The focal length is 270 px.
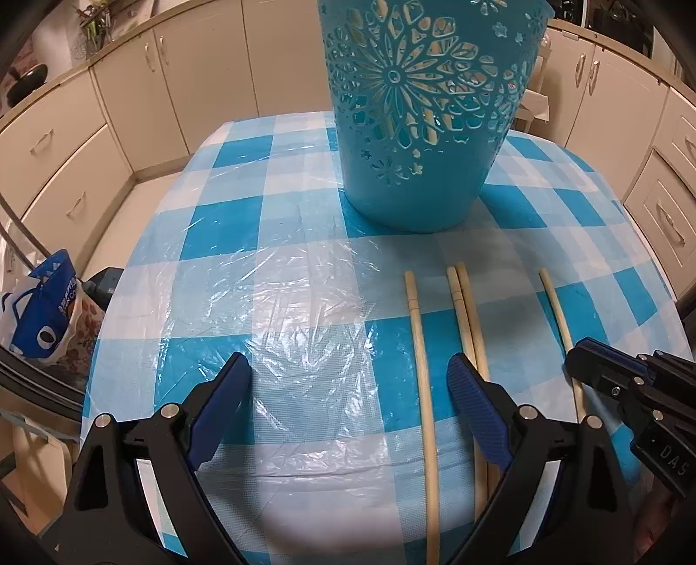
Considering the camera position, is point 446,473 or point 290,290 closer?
point 446,473

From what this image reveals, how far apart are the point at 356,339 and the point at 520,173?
244 mm

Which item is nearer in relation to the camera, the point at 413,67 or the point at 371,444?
the point at 413,67

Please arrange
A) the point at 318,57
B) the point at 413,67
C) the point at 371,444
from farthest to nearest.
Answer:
1. the point at 318,57
2. the point at 371,444
3. the point at 413,67

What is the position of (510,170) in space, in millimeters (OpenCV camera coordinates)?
(170, -117, 222)

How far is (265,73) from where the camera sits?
2.438ft

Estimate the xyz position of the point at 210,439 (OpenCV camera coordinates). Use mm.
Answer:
(-45, 52, 70)

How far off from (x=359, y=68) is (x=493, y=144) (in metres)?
0.073

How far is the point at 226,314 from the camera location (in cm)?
13.3

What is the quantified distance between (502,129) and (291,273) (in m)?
0.137

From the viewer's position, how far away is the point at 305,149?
229mm

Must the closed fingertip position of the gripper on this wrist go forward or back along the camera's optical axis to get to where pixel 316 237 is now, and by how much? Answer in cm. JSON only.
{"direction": "forward", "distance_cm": 3.4}

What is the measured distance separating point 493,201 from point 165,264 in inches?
10.03

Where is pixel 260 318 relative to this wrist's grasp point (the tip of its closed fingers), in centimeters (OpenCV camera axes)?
(-4.4, -1.6, 0.3)

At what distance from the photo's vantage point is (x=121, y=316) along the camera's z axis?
0.128 metres

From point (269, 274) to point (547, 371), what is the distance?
169mm

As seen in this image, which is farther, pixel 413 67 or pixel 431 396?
pixel 431 396

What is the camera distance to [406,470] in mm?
91

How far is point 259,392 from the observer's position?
0.364 ft

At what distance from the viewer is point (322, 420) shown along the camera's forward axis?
0.105m

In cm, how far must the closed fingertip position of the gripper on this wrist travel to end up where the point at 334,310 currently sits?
2.2

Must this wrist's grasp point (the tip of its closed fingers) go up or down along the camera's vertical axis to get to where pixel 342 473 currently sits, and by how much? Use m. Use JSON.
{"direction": "down", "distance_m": 0.045}

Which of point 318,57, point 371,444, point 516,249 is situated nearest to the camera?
point 371,444

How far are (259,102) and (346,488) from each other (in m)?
1.157

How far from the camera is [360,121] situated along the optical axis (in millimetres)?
117

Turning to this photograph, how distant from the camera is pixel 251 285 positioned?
0.144 metres

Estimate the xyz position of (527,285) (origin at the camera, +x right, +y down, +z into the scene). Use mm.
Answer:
(116, 2, 144)
